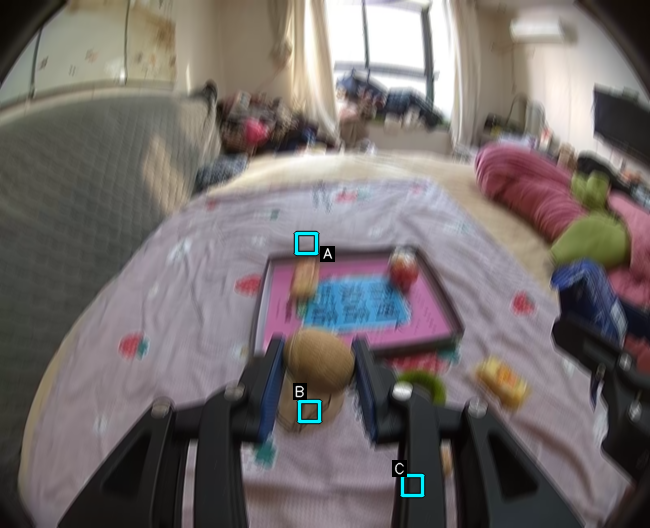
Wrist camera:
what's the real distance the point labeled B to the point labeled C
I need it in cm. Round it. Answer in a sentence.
The Euclidean distance from the point labeled B to the point labeled C measures 23 cm.
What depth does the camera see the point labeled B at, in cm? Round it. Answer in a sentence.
The point labeled B has a depth from the camera of 25 cm.
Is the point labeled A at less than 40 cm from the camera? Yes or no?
no
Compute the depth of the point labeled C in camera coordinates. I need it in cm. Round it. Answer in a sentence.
Looking through the camera, the point labeled C is about 4 cm away.
